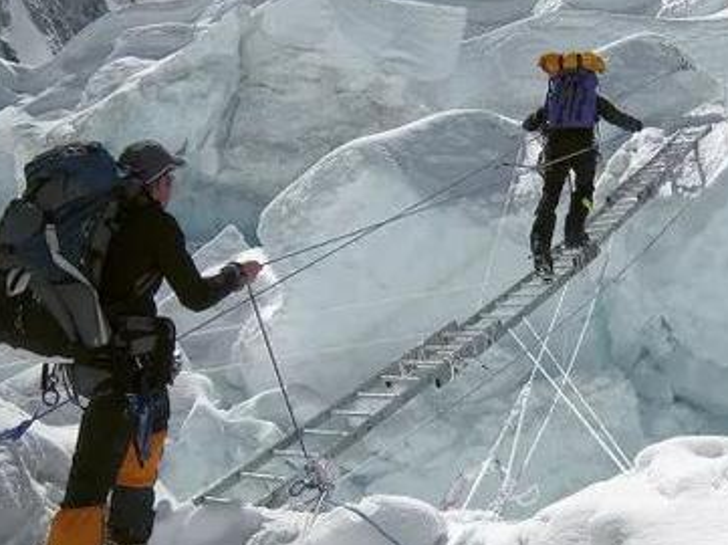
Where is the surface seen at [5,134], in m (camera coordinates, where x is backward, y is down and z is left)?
(-17.36, -2.49, 6.43)

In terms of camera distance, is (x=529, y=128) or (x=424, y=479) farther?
(x=424, y=479)

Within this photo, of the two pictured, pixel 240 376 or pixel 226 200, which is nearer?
pixel 240 376

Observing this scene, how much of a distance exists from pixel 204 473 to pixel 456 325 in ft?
12.2

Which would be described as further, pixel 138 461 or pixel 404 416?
pixel 404 416

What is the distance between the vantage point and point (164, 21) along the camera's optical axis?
2123 centimetres

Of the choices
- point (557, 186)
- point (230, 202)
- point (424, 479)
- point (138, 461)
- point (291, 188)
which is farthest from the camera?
point (230, 202)

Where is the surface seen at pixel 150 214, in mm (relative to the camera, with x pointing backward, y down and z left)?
(-2762, -167, 615)

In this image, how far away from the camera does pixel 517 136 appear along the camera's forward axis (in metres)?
9.06

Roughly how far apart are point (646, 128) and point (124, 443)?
6.90 metres

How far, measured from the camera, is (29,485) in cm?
316

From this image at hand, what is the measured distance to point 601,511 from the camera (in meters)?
2.48

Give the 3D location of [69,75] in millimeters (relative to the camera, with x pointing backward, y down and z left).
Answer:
(-21045, -4320, 6431)

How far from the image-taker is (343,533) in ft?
8.50

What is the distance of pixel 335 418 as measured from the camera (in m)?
4.13

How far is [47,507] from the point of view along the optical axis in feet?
10.4

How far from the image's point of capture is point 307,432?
3.74 metres

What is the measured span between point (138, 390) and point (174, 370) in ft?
0.69

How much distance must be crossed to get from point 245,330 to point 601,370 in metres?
3.70

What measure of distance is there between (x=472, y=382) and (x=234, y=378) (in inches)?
107

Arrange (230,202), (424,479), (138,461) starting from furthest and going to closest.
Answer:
(230,202), (424,479), (138,461)

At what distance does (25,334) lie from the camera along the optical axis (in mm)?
2642

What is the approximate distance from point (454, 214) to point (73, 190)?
19.4 ft
